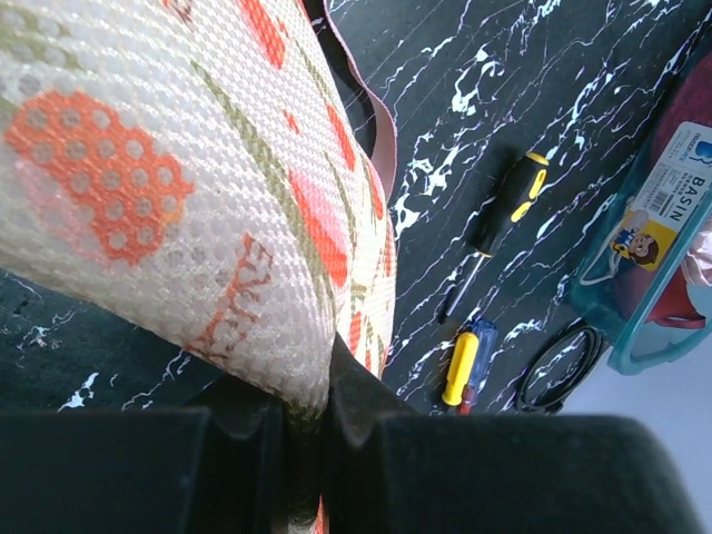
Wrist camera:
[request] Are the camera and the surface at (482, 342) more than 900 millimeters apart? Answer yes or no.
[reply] no
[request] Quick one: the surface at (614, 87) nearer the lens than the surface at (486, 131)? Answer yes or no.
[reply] no
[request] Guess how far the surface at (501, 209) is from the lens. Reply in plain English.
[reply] It's 379 millimeters away.
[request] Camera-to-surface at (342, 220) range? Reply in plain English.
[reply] The depth is 135 millimeters.
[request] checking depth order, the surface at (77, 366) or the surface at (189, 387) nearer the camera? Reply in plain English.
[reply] The surface at (77, 366), I think.
